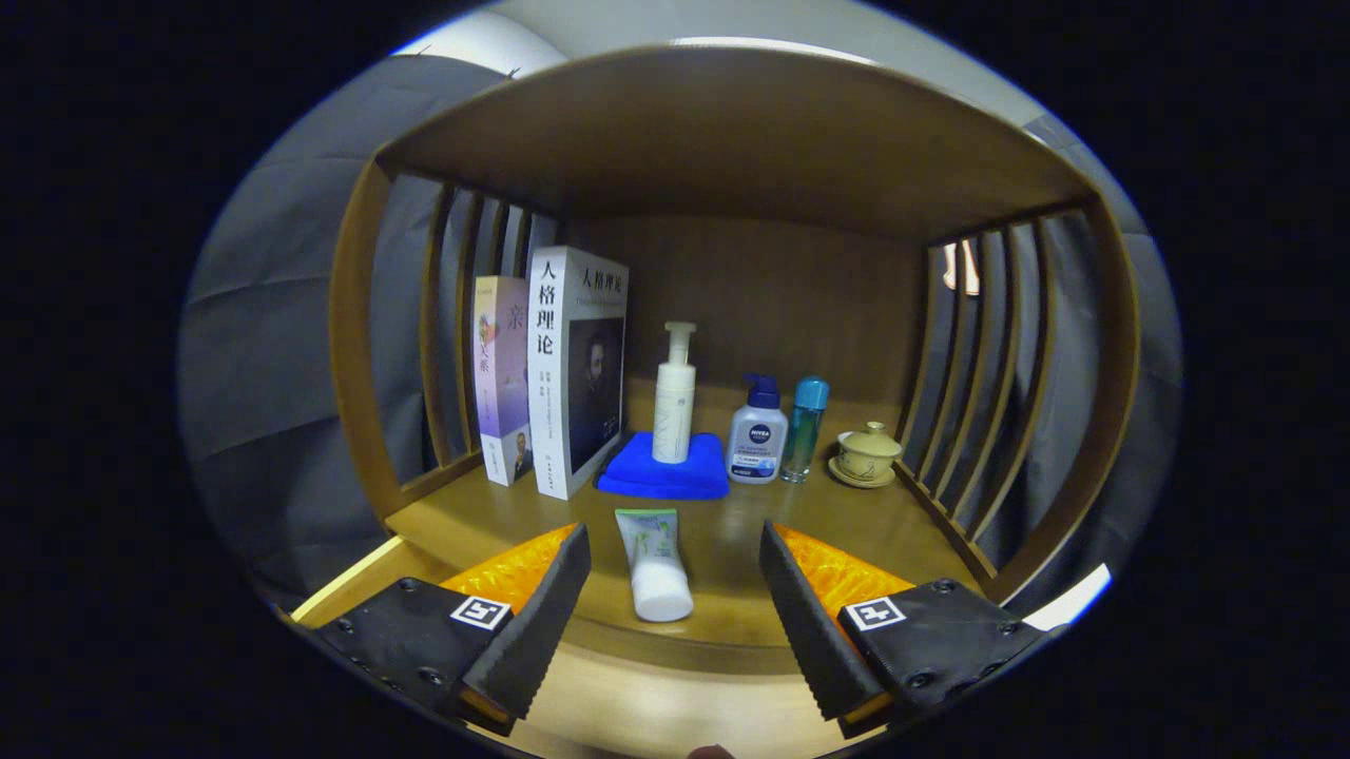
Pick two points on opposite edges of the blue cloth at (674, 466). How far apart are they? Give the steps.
Physical span: about 12.1 cm
Opposite edges: (609, 465), (724, 467)
Span in pixels = sqrt((724 - 609)^2 + (467 - 465)^2) = 115 px
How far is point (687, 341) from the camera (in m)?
0.354
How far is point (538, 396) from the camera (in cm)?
29.3
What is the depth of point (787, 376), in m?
0.429
